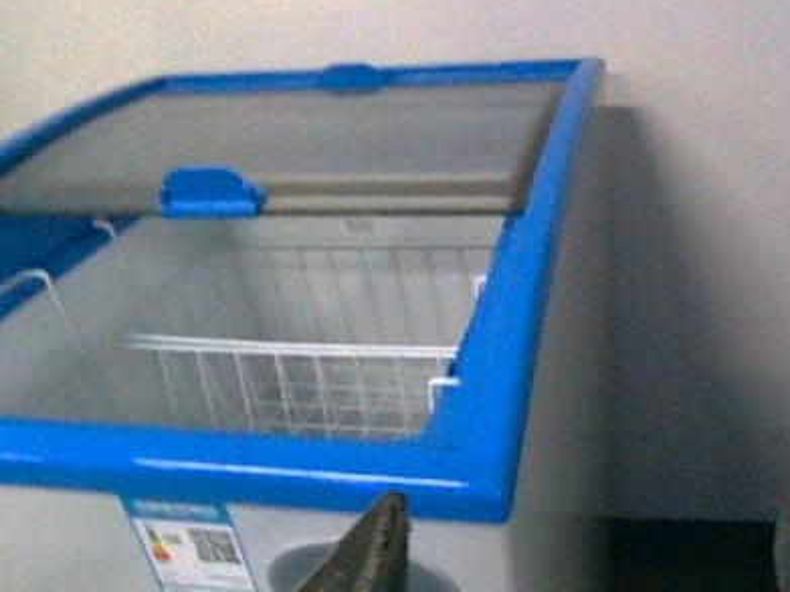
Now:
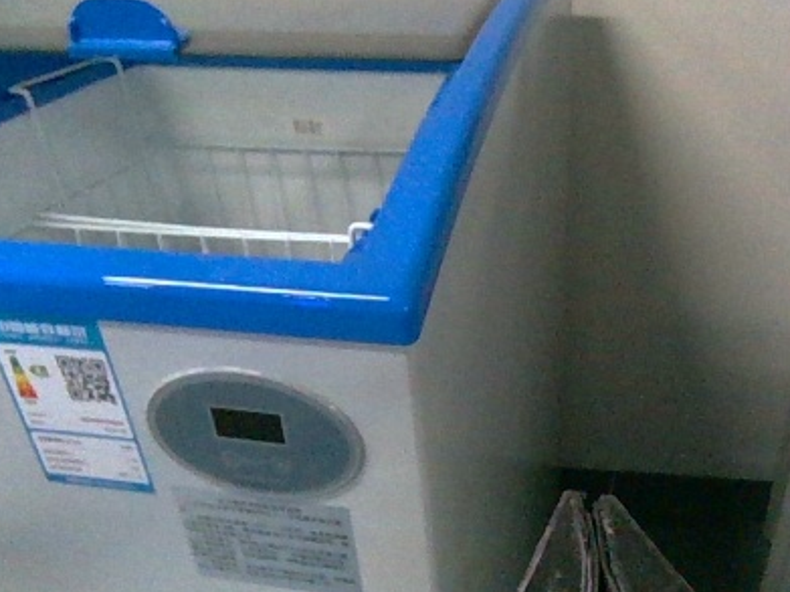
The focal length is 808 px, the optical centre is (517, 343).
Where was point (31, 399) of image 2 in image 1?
[165, 560]
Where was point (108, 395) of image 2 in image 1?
[233, 558]
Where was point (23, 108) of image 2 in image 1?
[106, 238]
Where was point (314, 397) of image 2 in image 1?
[417, 561]
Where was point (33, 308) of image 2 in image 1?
[168, 491]
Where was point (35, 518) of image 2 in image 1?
out of view
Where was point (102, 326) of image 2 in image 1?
[229, 506]
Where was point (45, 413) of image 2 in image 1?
[177, 571]
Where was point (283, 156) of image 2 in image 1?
[338, 252]
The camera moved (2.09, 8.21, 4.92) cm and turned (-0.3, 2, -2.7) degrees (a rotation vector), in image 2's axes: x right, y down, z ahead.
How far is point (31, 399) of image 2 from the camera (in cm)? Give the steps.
Same point in image 1: (165, 560)
Lens distortion: small
Without the rotation = (165, 560) rotated by (0.3, -2, 2.7) degrees = (121, 541)
Disparity in y = 541 - 399 = 142 px
Pixels from centre = 541 - 343 = 198 px
Depth = (focal length × move down - pixels from centre × move ahead) / disparity = (808 × 8.21 - 198 × 4.92) / 142 = (6633.68 - 974.16) / 142 = 5659.52 / 142 = 39.9 cm
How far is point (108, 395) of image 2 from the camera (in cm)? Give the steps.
Same point in image 1: (233, 558)
Lens distortion: small
Without the rotation = (233, 558) rotated by (0.3, -2, 2.7) degrees = (191, 542)
Disparity in y = 542 - 395 = 147 px
Pixels from centre = 542 - 343 = 199 px
Depth = (focal length × move down - pixels from centre × move ahead) / disparity = (808 × 8.21 - 199 × 4.92) / 147 = (6633.68 - 979.08) / 147 = 5654.6 / 147 = 38.5 cm
